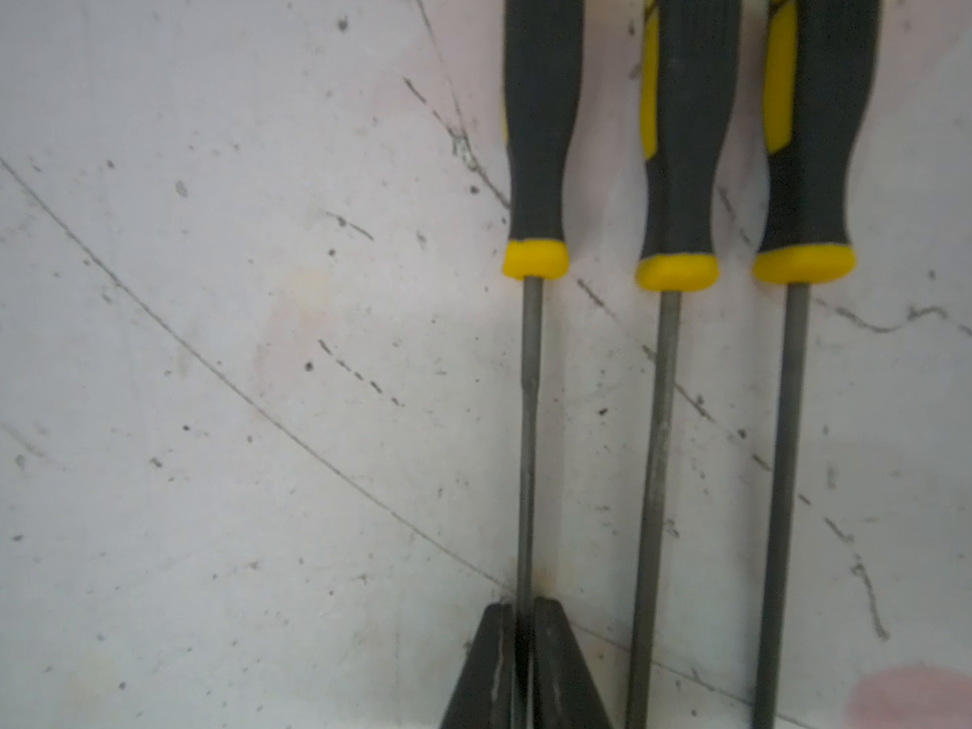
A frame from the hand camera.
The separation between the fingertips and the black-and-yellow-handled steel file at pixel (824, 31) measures 4.7in.
